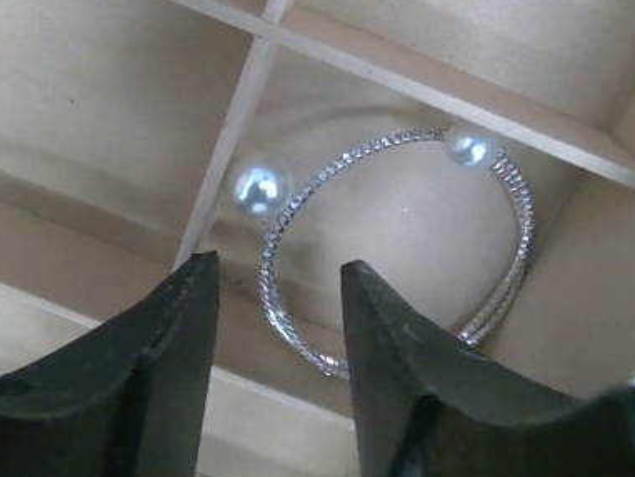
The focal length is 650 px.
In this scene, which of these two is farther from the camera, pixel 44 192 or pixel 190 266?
pixel 44 192

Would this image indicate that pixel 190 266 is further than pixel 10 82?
No

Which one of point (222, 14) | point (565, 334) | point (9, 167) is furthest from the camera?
point (9, 167)

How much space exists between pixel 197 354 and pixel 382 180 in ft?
0.213

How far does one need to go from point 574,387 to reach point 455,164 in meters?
0.057

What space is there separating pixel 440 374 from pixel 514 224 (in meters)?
0.092

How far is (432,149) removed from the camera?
0.157m

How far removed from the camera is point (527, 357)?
153mm

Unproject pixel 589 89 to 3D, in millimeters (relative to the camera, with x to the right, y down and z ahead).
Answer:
(61, -34, 147)

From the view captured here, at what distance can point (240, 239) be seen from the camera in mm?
172

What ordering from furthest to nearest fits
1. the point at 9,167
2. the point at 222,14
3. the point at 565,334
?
the point at 9,167, the point at 565,334, the point at 222,14

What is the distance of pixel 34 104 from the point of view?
0.525ft

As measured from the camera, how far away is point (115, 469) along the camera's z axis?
0.066 metres

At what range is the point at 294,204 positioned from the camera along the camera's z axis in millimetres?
163

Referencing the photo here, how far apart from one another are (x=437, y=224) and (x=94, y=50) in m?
0.095

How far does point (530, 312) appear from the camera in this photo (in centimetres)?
16.0

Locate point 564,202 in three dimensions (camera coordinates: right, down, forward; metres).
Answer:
(0.060, -0.009, 0.160)

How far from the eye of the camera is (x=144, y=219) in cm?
17.3

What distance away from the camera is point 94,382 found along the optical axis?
2.92 inches

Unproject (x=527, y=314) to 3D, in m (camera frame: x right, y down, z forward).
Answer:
(0.050, 0.018, 0.161)

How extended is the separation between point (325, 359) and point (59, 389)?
10.6 cm

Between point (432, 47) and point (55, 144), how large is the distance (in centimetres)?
9.8

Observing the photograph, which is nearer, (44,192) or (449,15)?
(449,15)
